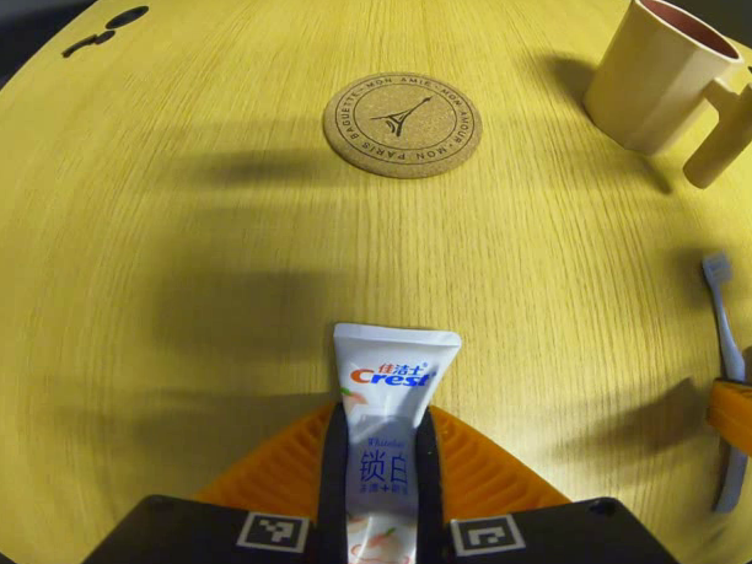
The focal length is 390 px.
Operator: Discarding the one that sits lower in the picture, which of the cup at column 675, row 64 or the white toothpaste tube at column 396, row 359 is kept?
Robot: the cup
Operator: Ranked by vertical place in the image, with rank 1 nearest the top edge, which of the white toothpaste tube at column 396, row 359 or the cup at column 675, row 64 has the higher-numbered rank?
Robot: the white toothpaste tube
Operator: Which way should a wrist camera swing, left or right, to re-center its view from the cup at column 675, row 64 to the white toothpaste tube at column 396, row 359?
Robot: left
Operator: If the column index for the cup at column 675, row 64 were accidentally copied from the white toothpaste tube at column 396, row 359, would it be too small or too large, with columns numbered left to right?
Robot: too small
